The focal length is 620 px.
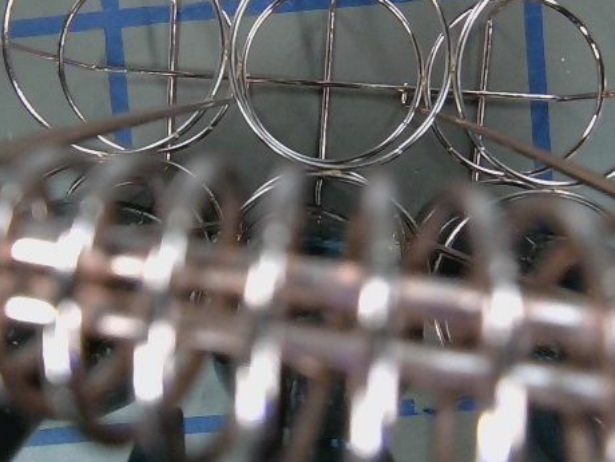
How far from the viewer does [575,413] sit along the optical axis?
3.98 inches

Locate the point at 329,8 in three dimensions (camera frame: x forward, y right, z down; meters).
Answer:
(0.336, 0.012, -0.123)

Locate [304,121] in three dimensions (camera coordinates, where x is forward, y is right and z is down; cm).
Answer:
(34.8, -0.2, -6.2)

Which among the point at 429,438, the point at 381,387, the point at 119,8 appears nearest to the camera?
the point at 381,387

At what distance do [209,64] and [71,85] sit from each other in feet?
0.259

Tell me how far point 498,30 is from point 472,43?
1.6 centimetres

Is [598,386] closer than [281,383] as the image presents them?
Yes

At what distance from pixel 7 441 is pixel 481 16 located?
0.311 m

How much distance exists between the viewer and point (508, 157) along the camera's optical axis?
0.350m

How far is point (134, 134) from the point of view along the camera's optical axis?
347mm

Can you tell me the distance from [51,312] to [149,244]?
2.2 cm

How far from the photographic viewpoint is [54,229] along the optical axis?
10.5cm

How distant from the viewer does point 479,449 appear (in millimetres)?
136

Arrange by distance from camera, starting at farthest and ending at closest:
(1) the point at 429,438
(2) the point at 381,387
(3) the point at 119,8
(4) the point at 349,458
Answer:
(1) the point at 429,438, (3) the point at 119,8, (4) the point at 349,458, (2) the point at 381,387

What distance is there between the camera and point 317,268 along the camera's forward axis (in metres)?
0.092

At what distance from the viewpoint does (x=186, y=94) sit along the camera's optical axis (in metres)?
0.345

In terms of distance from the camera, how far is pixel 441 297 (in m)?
0.098

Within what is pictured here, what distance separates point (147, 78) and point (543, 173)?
22.6cm

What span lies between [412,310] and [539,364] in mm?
23

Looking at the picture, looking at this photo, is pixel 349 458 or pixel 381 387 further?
pixel 349 458

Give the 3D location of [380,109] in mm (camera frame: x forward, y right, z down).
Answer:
(347, 41, -69)

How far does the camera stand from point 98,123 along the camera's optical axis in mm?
345
